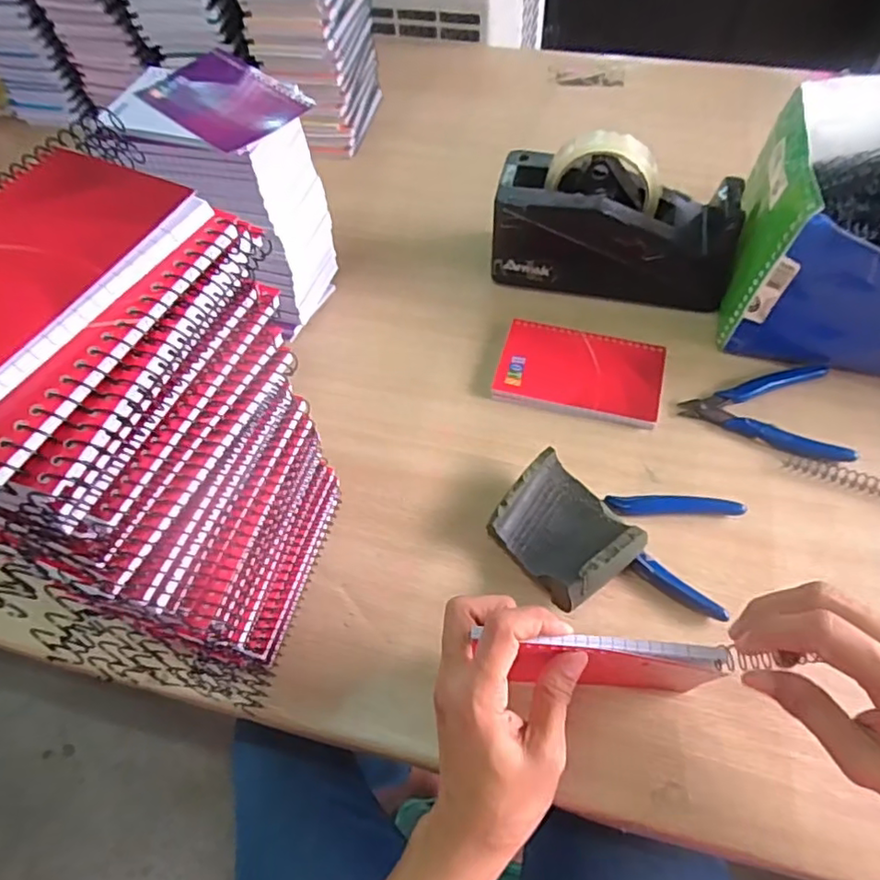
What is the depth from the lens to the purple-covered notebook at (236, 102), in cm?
44.2
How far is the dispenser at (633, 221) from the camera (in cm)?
50.6
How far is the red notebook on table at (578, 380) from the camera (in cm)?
48.6
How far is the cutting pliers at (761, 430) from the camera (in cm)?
45.7
